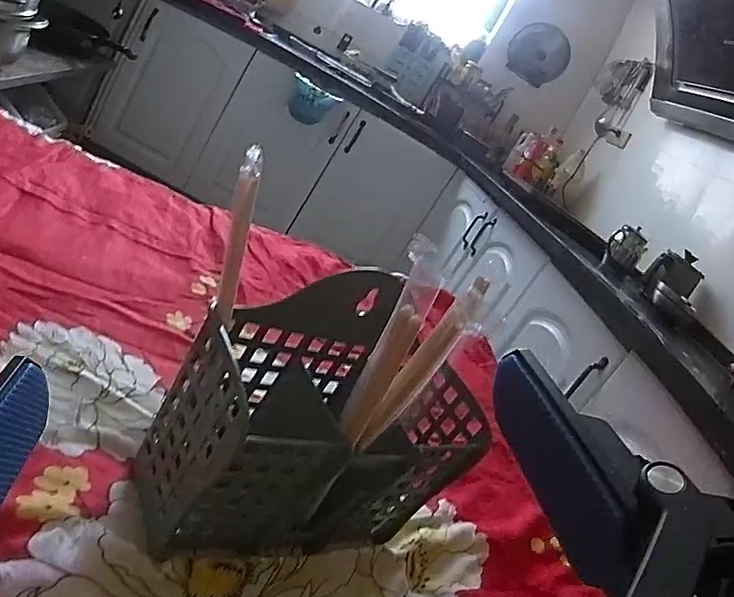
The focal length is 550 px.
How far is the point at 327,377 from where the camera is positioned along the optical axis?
0.33 meters

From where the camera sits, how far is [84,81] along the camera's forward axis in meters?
1.60

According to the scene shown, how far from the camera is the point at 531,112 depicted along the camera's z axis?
2.38 metres

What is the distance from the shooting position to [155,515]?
258 millimetres

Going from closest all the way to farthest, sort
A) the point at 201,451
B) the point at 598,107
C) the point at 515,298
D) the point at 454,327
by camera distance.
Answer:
the point at 454,327
the point at 201,451
the point at 515,298
the point at 598,107

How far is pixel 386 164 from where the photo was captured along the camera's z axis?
191.8 centimetres

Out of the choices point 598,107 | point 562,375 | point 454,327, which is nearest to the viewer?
point 454,327

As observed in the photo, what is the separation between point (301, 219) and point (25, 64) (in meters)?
1.12

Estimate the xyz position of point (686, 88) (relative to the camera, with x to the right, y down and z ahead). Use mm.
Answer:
(1140, -650, 1572)

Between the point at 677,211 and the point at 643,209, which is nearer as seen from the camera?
the point at 677,211

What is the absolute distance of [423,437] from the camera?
362 millimetres

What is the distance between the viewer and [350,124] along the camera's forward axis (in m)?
1.84

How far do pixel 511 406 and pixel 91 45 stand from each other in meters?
1.72

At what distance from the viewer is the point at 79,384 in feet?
0.99

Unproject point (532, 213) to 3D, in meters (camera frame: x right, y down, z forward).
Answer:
(0.453, -0.214, 1.431)

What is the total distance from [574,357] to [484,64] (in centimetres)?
174.1

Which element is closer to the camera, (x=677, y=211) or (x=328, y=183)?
(x=677, y=211)

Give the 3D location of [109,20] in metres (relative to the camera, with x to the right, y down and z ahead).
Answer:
(-0.869, -0.953, 1.568)

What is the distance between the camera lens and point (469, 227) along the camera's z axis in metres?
1.67

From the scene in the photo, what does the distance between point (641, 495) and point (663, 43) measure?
213.0 centimetres

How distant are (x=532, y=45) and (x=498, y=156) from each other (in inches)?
22.15

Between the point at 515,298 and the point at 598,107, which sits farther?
the point at 598,107

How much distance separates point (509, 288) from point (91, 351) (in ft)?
3.69
